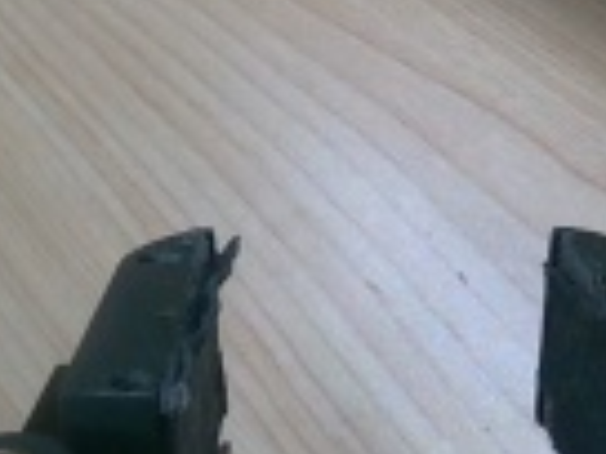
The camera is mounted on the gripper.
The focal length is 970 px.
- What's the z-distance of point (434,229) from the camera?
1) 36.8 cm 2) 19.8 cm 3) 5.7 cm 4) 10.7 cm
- 2
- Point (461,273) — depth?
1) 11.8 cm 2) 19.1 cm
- 2
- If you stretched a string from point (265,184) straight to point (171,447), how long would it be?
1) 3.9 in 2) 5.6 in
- 2
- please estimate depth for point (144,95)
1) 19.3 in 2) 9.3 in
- 2
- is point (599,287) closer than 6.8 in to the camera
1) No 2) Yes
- 2
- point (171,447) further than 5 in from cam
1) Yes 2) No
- 2
